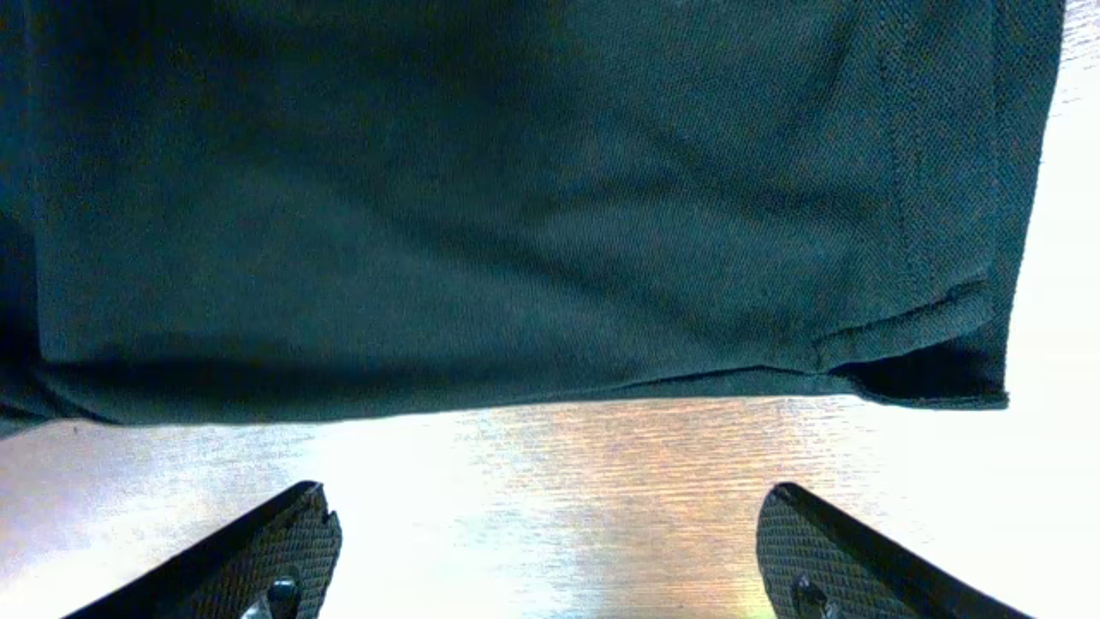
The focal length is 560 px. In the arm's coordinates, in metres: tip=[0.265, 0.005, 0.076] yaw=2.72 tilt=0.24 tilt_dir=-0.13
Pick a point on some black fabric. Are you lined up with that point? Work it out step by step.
Black fabric: pixel (396, 207)
Where the gripper would land: (611, 294)
Error right in the picture ≈ -0.069 m
Error up in the picture ≈ 0.021 m
Picture right, in the arm's axes = (cos(yaw), sin(yaw)) = (cos(2.72), sin(2.72)) = (-0.912, 0.409)
Picture up, in the arm's axes = (-sin(yaw), cos(yaw)) = (-0.409, -0.912)
Move = error right · picture right + error up · picture up = -0.069 · (-0.912, 0.409) + 0.021 · (-0.409, -0.912) = (0.054, -0.047) m
New position = tip + move = (0.265, 0.005) + (0.054, -0.047) = (0.319, -0.042) m
Length of the move = √(0.054² + (-0.047)²) = 0.072 m
Lined up (within 0.02 m)? 0.072 ≥ 0.02, so no
